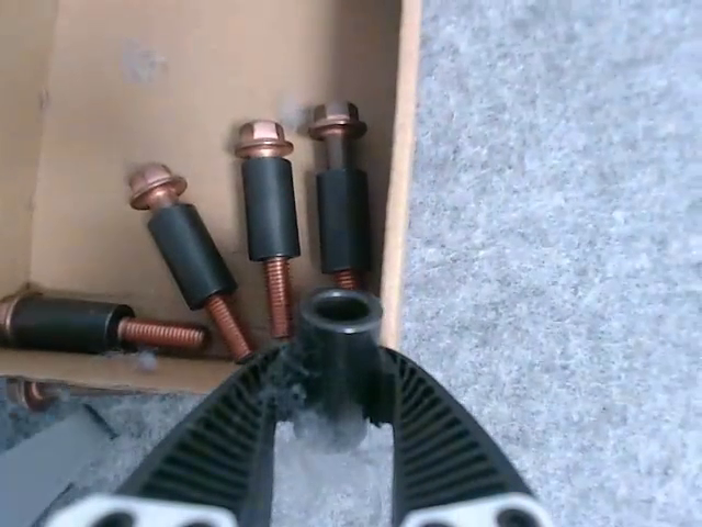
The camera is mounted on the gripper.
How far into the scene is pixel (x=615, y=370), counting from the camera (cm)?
16.9
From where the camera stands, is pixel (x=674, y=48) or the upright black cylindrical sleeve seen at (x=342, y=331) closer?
upright black cylindrical sleeve seen at (x=342, y=331)
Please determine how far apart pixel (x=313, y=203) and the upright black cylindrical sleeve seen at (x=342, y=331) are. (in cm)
9.5
